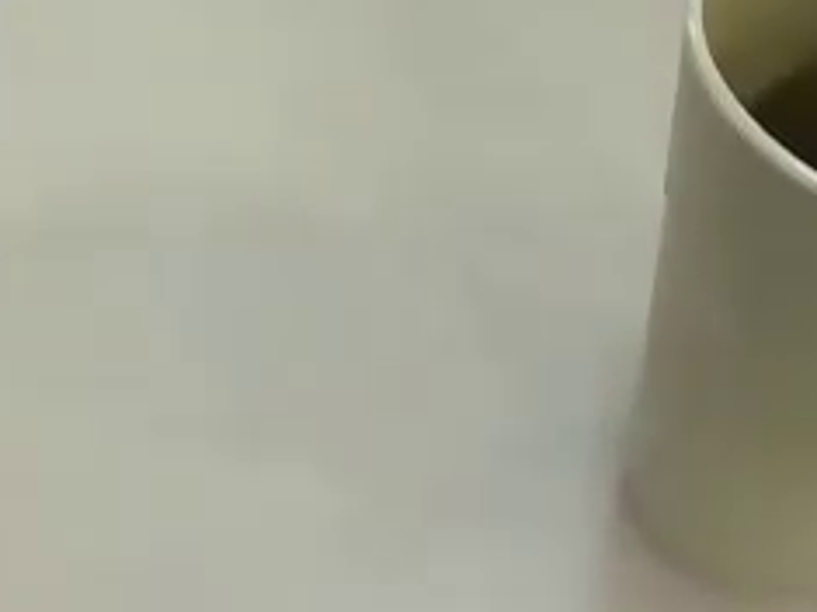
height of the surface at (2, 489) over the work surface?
0.0 centimeters
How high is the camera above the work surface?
29.9 centimeters
